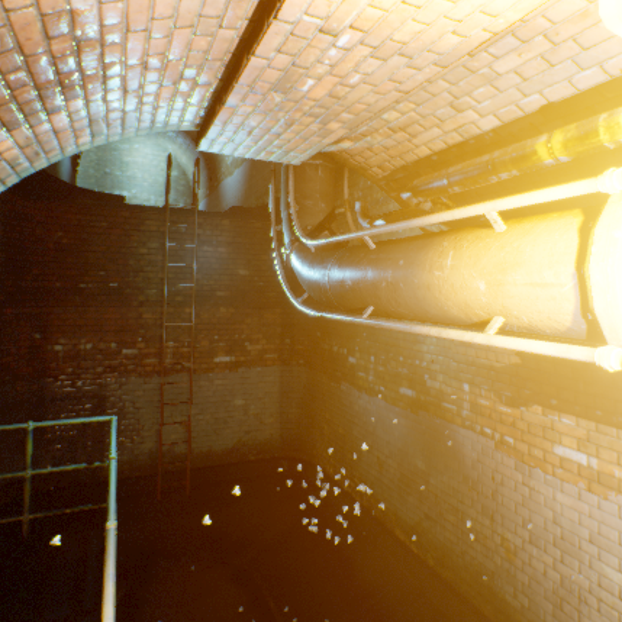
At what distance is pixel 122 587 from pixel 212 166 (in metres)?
14.4

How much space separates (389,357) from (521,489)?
2.36m

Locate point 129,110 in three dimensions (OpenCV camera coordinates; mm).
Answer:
(-1028, -1154, 2665)

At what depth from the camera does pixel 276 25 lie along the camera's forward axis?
1.73m

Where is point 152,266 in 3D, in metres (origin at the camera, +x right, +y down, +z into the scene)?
(-2.51, -0.75, 7.62)

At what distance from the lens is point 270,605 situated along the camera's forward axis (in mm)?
5737

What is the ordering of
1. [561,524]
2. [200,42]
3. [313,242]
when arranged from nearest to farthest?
[200,42], [313,242], [561,524]

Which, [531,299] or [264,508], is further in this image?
[264,508]

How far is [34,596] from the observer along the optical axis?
4.41 m

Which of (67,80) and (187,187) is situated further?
(187,187)

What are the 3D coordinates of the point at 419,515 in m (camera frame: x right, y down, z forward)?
(1.27, 2.32, 5.41)

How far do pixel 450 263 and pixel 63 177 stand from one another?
527 inches

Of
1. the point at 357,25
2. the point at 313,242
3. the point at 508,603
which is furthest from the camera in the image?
the point at 508,603

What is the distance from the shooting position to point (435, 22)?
1.64 meters

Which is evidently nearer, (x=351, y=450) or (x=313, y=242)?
(x=313, y=242)

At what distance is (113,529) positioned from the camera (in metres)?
3.03

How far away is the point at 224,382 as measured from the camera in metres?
8.15

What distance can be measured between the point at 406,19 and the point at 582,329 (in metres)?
1.27

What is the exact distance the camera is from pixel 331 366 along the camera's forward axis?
25.2 feet

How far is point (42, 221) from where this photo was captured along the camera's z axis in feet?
22.8

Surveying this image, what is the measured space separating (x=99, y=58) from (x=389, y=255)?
1.58 m

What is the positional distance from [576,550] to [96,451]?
661 centimetres

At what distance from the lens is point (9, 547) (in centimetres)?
520
